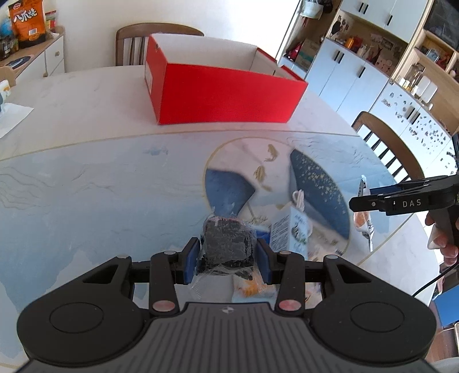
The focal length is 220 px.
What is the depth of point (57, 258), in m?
0.16
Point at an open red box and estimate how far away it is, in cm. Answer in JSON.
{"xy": [226, 97], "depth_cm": 32.9}
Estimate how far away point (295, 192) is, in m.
0.30
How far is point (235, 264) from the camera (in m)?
0.13
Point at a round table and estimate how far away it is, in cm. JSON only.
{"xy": [85, 85], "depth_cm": 35.2}
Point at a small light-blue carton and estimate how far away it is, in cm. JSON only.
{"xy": [290, 232], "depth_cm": 21.0}
